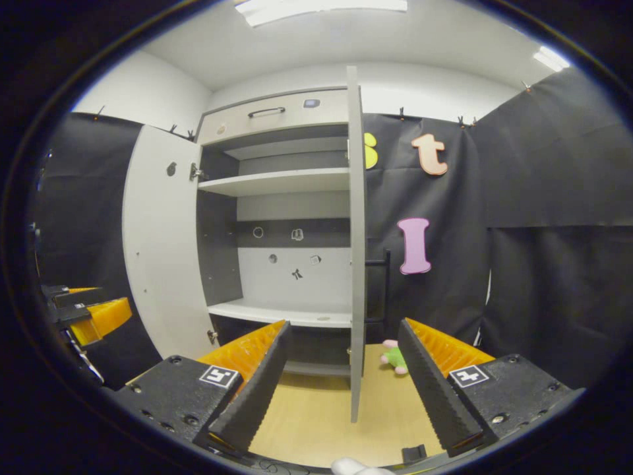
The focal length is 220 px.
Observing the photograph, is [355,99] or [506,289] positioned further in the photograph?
[506,289]

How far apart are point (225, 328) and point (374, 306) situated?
0.746m

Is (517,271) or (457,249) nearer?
(517,271)

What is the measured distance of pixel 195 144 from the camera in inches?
21.00

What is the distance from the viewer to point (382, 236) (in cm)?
102.9

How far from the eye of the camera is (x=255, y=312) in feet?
2.188

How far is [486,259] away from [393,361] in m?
0.820

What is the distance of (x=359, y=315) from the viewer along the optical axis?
0.818 feet

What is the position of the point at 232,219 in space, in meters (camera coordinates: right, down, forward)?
(-0.364, -0.089, 0.859)

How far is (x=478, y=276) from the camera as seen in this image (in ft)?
3.025

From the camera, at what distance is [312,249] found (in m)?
0.879

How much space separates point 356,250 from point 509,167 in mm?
1054

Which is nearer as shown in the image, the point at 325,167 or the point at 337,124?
the point at 337,124

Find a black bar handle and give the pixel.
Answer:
(384, 283)

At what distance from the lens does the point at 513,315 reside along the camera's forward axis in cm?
62.9

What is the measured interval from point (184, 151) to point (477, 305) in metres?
1.595

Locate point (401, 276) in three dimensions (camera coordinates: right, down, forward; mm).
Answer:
(444, 230, 1022)

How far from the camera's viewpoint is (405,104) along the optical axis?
999mm
